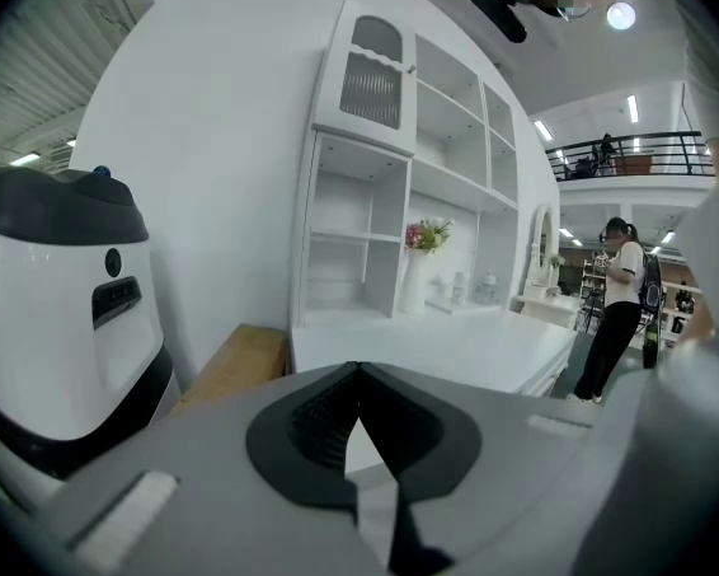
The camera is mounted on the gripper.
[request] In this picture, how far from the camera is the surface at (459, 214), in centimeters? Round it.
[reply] 89 cm
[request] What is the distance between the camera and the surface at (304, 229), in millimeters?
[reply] 420 mm
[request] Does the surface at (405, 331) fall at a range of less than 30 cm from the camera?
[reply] Nope
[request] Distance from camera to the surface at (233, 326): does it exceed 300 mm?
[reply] Yep
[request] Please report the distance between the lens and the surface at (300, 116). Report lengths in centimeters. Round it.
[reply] 52 cm
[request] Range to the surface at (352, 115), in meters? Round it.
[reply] 0.37 m
